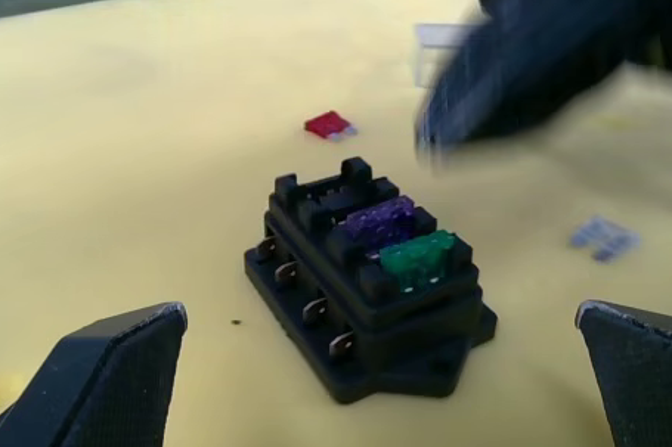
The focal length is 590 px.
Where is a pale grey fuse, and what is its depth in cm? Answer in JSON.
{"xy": [603, 233], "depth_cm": 21.1}
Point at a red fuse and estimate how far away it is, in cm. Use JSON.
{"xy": [330, 124], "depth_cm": 27.3}
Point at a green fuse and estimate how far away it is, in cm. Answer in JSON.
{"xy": [418, 257], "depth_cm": 14.8}
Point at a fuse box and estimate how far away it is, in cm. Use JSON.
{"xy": [368, 288], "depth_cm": 14.8}
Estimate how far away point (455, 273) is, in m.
0.152
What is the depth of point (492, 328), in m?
0.167
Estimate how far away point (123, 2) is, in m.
0.452
